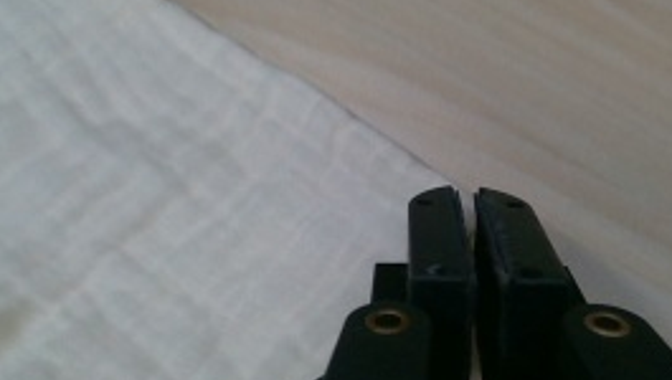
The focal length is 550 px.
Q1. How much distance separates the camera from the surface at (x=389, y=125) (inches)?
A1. 5.5

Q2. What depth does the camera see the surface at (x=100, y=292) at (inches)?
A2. 5.2

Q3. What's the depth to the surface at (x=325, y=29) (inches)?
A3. 6.2

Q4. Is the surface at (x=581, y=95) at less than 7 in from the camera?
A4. yes

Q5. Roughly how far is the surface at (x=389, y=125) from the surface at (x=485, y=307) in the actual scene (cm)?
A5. 7.0

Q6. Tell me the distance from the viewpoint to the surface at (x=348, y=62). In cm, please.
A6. 15.2

